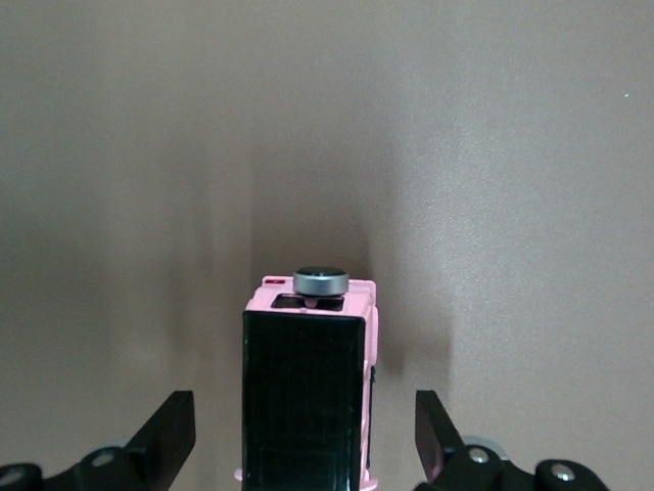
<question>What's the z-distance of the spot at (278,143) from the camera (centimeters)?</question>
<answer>17.8 cm</answer>
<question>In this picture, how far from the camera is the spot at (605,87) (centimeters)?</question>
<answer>16.4 cm</answer>
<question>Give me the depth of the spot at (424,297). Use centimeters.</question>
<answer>17.9 cm</answer>
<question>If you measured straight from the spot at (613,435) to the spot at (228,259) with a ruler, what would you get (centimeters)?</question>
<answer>19.3 cm</answer>
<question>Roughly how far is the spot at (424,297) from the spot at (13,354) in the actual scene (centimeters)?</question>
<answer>20.8 cm</answer>
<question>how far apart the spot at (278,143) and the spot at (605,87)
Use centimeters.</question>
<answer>14.0 cm</answer>
